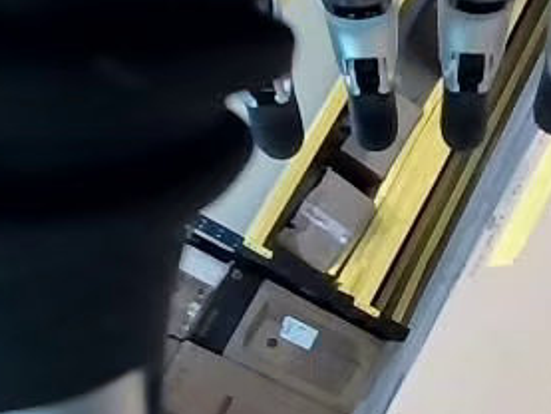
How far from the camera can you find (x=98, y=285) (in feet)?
0.307

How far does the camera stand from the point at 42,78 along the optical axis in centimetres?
6.7

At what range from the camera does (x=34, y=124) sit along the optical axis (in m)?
0.069

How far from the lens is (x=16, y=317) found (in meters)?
0.093

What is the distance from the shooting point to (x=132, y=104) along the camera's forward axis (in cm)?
8.3

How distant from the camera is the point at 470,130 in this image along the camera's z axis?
0.200 m

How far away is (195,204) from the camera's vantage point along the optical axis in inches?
3.75

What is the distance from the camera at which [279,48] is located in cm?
10.0

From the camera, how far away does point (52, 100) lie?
69 millimetres
